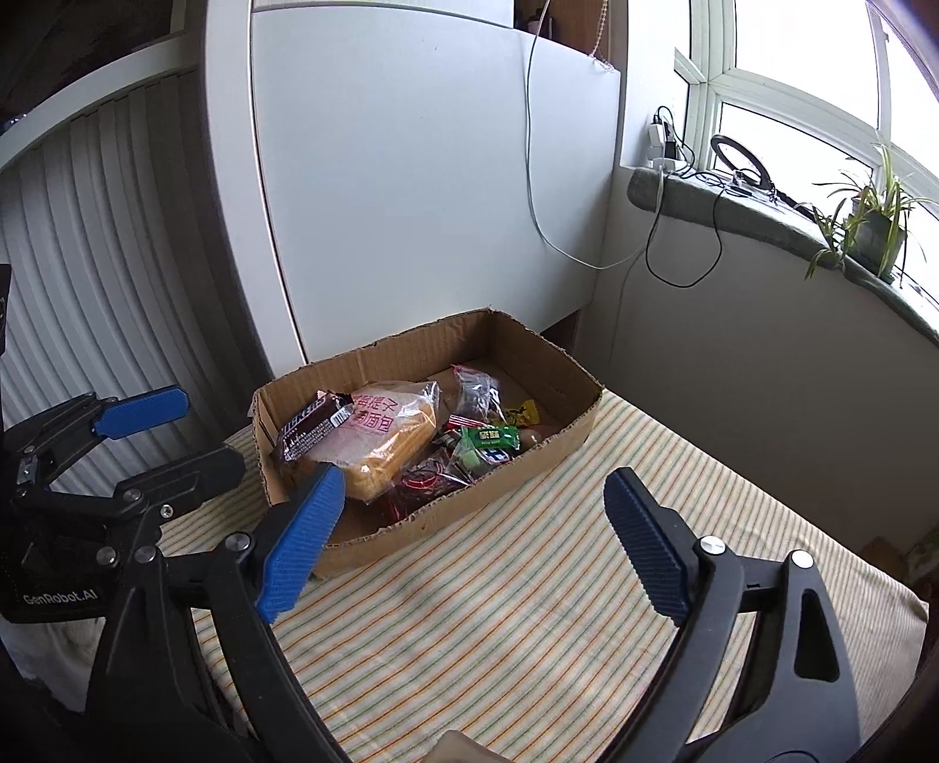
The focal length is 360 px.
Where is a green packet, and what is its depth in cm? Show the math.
Position in the image: (493, 435)
Edge pixels: (467, 436), (518, 437)
Apparent span = sqrt((518 - 467)^2 + (437 - 436)^2) = 51 px
Real span: about 4.0 cm
Distance = focal length * real span / apparent span = 360 * 4.0 / 51 = 28.2 cm
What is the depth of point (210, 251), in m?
0.316
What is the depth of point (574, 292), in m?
0.701
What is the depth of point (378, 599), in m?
0.203
